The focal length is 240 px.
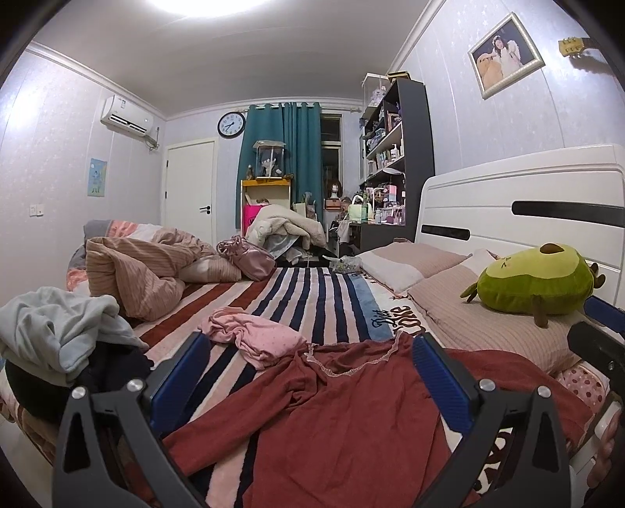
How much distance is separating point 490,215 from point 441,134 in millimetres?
907

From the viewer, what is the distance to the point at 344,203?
9.940 feet

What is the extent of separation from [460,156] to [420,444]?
1553 mm

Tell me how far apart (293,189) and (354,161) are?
0.942m

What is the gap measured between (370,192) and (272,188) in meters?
1.262

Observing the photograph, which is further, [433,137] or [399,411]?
[433,137]

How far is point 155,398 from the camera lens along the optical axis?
62 millimetres

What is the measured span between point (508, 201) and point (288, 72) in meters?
2.744

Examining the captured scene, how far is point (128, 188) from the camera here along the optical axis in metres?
2.237

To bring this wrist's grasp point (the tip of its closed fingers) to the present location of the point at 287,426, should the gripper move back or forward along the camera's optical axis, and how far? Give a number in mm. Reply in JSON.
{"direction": "forward", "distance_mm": 167}

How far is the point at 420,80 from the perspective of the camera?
1.462 metres

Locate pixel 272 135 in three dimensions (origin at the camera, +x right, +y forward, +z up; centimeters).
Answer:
(-51.2, 285.3, 172.2)

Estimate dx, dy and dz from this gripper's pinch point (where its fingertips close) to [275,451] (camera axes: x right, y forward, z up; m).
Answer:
(-0.048, 0.116, -0.216)

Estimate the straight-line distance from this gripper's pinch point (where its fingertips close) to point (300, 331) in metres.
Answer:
0.568

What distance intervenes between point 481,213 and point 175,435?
127.9 cm

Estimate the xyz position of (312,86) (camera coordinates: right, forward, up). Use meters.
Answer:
(0.016, 2.509, 2.339)

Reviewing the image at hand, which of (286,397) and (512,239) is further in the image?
(512,239)

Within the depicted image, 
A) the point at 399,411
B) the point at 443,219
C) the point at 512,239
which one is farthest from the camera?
the point at 443,219

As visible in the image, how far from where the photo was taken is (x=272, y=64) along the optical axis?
6.496 feet

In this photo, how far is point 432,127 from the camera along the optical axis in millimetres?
1463

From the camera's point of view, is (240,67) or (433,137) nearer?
(433,137)

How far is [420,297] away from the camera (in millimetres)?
797

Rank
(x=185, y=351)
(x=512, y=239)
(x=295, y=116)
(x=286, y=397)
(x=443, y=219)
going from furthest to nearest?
(x=295, y=116), (x=443, y=219), (x=512, y=239), (x=286, y=397), (x=185, y=351)

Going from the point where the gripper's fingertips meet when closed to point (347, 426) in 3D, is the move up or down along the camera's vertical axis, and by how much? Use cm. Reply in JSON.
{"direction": "down", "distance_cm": 20.6}

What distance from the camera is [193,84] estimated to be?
6.939ft

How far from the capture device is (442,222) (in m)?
1.247

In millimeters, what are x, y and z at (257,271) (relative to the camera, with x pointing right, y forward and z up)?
(-270, 1180, -35)
